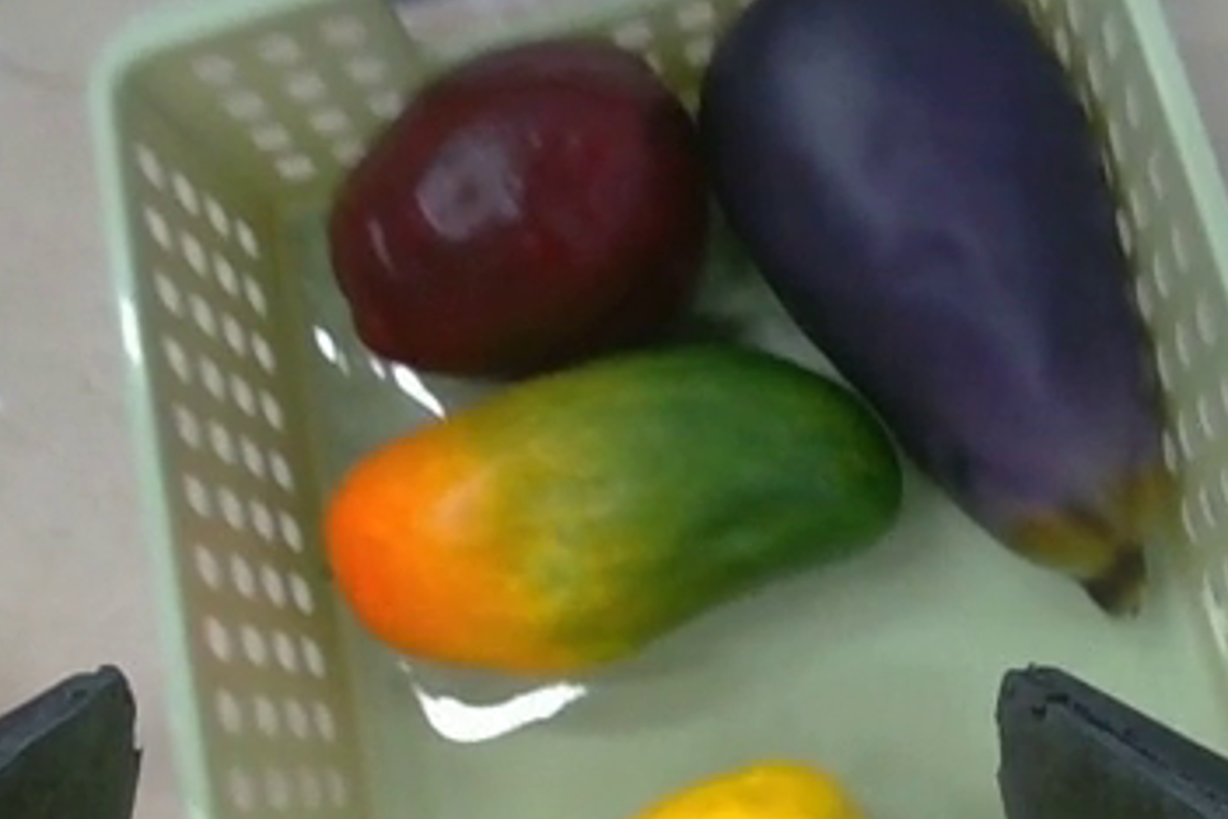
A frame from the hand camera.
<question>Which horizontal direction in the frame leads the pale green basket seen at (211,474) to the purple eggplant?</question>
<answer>Right.</answer>
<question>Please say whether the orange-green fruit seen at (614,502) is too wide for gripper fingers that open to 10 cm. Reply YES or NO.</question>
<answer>NO.</answer>
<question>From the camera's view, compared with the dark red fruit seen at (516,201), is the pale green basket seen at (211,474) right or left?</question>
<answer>Left.</answer>
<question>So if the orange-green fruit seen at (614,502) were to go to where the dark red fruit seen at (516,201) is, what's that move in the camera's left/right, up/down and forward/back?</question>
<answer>Left: 2.0 cm, up: 6.1 cm and forward: 0.5 cm.</answer>
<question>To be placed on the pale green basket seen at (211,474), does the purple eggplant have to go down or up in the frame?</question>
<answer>Down.</answer>
